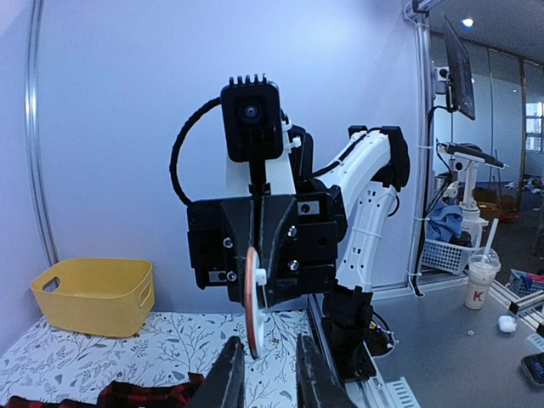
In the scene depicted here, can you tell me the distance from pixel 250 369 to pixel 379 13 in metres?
0.835

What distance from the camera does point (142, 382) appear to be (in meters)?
0.425

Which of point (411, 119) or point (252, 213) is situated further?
point (411, 119)

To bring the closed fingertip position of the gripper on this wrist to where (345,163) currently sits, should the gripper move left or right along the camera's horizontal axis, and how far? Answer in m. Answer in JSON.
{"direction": "right", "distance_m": 0.105}

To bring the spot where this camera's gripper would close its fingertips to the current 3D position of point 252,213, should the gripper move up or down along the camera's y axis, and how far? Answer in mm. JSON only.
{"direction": "up", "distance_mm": 44}

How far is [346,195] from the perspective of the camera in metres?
0.360

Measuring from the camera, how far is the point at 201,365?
48.4 cm

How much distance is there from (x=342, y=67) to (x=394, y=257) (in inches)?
19.51

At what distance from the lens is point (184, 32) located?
57.6cm

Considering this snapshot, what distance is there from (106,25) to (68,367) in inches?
31.13

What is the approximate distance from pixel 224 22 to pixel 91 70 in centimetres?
35.5

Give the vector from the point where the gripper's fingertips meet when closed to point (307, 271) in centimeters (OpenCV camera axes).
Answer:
(2.4, -0.6, 8.9)

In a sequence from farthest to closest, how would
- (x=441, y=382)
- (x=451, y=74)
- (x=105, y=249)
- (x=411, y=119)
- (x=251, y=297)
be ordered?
1. (x=105, y=249)
2. (x=411, y=119)
3. (x=451, y=74)
4. (x=441, y=382)
5. (x=251, y=297)

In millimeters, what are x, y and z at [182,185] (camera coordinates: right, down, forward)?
(-204, -34, 658)

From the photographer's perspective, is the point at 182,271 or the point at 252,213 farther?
the point at 182,271

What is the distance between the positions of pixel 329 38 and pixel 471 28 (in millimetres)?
4251

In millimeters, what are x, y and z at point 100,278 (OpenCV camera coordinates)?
(-474, 220, 700)

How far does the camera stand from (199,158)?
646 millimetres

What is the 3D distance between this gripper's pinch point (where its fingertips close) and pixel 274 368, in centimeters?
46.1

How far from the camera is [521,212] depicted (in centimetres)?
348.5

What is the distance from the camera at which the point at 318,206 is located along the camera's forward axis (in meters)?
0.194

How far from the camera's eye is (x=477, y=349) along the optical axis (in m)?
0.431

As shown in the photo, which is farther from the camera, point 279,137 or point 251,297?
point 279,137

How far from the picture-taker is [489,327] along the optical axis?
19.06 inches

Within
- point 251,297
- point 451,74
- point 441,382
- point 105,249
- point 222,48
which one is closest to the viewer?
point 251,297

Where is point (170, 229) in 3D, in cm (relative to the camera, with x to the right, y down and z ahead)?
(-24.3, 7.1, 68.1)

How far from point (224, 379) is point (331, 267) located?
5.13 inches
